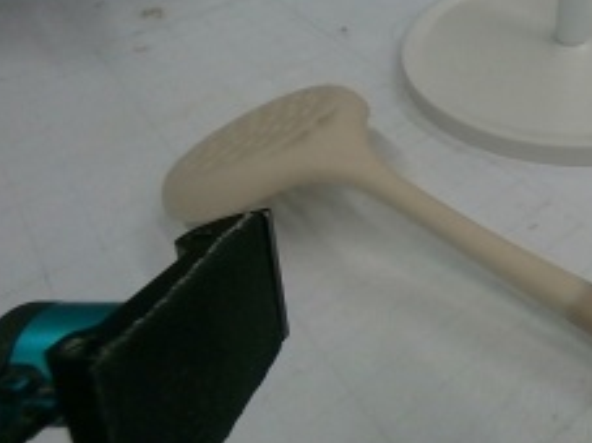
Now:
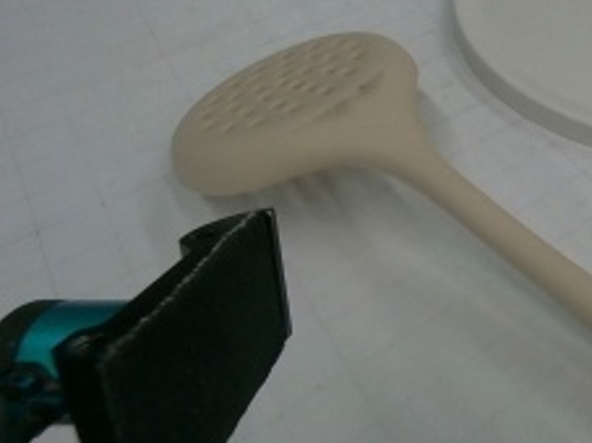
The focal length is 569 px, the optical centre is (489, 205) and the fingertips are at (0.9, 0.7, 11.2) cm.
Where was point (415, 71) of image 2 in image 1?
[366, 107]
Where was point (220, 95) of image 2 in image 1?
[203, 147]
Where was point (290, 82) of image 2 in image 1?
[262, 126]
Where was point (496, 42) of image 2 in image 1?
[439, 86]
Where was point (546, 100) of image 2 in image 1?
[483, 126]
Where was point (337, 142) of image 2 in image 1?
[304, 163]
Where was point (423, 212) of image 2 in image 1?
[383, 224]
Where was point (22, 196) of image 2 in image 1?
[32, 249]
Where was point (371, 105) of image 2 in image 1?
[329, 132]
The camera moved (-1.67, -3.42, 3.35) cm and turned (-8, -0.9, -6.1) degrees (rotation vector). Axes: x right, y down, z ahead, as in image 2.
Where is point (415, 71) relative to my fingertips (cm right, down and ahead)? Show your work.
In image 1: (366, 107)
Lens distortion: small
Corrected for the turn = (366, 107) rotated by (8, 0.9, 6.1) degrees = (387, 11)
Shift in y = 11 − 71 = -60 px
Pixels from centre = 11 − 205 = -194 px
Depth = (focal length × move down − pixels from centre × move ahead) ÷ shift = (569 × (-3.42) − (-194) × 3.35) ÷ (-60) = (-1945.98 − (-649.9)) ÷ (-60) = -1296.08 ÷ (-60) = 21.6 cm
Right of the camera = (x − centre x) × depth ÷ focal length = (415 − 489) × 21.6 ÷ 569 = -2.8 cm
Down from the camera = (y − centre y) × depth ÷ focal length = (71 − 205) × 21.6 ÷ 569 = -5.1 cm
Offset = (right, down, depth) − fingertips = (-2.8, -5.1, 21.6) − (0.9, 0.7, 11.2) = (-3.7, -5.8, 10.4) cm
Would closing now pinch that exact spot? no
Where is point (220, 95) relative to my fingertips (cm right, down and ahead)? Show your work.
In image 1: (203, 147)
Lens distortion: small
Corrected for the turn = (203, 147) rotated by (8, 0.9, 6.1) degrees = (218, 35)
Shift in y = 35 − 95 = -60 px
Pixels from centre = 35 − 205 = -170 px
Depth = (focal length × move down − pixels from centre × move ahead) ÷ shift = (569 × (-3.42) − (-170) × 3.35) ÷ (-60) = (-1945.98 − (-569.5)) ÷ (-60) = -1376.48 ÷ (-60) = 22.9 cm
Right of the camera = (x − centre x) × depth ÷ focal length = (220 − 489) × 22.9 ÷ 569 = -10.8 cm
Down from the camera = (y − centre y) × depth ÷ focal length = (95 − 205) × 22.9 ÷ 569 = -4.4 cm
Offset = (right, down, depth) − fingertips = (-10.8, -4.4, 22.9) − (0.9, 0.7, 11.2) = (-11.7, -5.1, 11.7) cm
Would closing now pinch that exact spot? no
